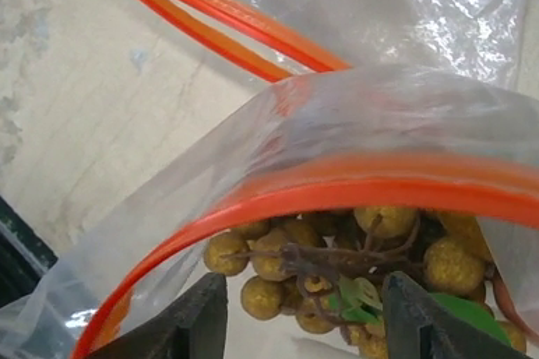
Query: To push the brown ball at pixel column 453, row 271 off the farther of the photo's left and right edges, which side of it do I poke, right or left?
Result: right
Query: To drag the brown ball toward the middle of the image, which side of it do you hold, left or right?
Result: left
